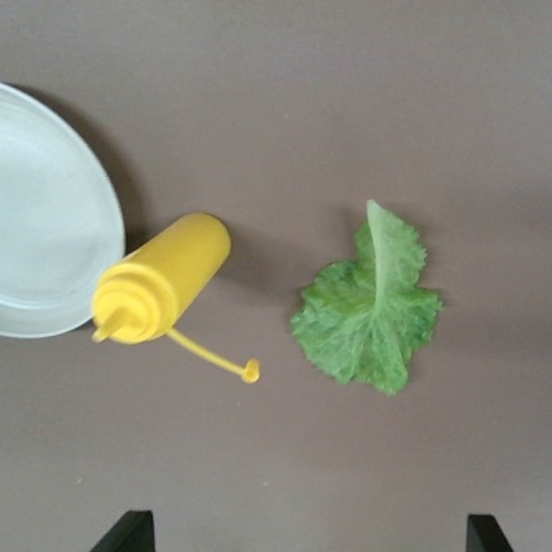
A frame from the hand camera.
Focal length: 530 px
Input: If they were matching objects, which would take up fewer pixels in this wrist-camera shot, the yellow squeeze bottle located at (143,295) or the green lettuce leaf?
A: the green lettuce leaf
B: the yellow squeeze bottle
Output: A: the green lettuce leaf
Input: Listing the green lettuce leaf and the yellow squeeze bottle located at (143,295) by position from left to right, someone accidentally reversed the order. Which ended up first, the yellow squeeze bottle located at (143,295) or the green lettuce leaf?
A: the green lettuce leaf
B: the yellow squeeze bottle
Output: A: the green lettuce leaf
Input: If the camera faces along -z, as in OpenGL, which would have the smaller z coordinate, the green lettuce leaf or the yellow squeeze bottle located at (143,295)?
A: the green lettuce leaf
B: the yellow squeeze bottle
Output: A: the green lettuce leaf
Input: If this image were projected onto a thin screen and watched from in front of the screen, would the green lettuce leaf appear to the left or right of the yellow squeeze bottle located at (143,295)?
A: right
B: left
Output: A: right
